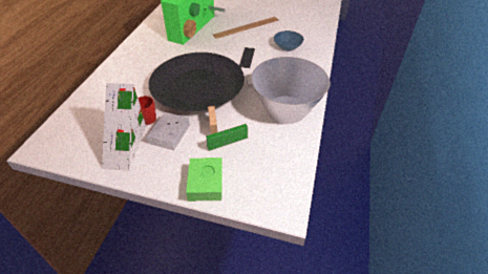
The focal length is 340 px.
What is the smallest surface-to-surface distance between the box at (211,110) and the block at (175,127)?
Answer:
43 millimeters
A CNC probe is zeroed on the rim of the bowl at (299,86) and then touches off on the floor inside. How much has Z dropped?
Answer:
86 millimeters
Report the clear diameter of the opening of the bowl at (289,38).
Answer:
80 millimeters
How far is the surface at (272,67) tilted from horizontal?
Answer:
69 deg
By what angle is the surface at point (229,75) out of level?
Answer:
23 deg
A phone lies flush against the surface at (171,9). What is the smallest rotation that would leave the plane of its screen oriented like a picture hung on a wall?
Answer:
1 deg
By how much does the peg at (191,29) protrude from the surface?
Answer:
14 millimeters
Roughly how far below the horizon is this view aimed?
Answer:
48 deg
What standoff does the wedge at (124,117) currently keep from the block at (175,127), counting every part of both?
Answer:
20 millimeters
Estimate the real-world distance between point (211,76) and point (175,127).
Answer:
210 millimeters
